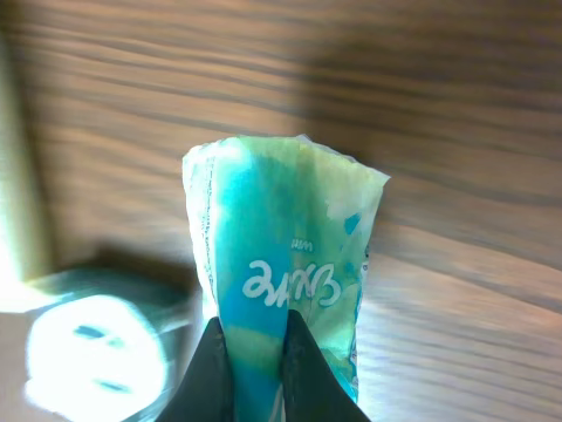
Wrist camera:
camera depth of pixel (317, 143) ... 149 millimeters.
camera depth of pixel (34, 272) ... 170 millimeters.
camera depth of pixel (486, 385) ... 153 millimeters.
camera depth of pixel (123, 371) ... 153 millimeters.
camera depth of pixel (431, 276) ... 150 millimeters.
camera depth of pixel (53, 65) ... 163 millimeters.
